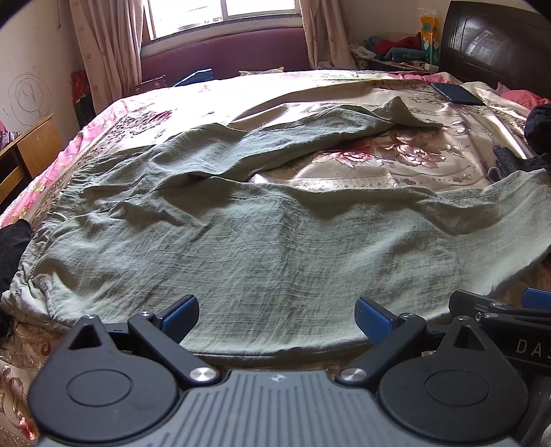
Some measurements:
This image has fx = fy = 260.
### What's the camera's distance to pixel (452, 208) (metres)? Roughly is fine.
0.24 m

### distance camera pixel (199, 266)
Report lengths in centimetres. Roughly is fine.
23 cm

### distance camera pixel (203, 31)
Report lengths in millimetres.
1557 mm

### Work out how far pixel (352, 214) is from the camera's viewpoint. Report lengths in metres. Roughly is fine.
0.26 m

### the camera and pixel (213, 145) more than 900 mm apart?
no

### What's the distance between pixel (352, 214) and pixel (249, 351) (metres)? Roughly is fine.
0.17 m

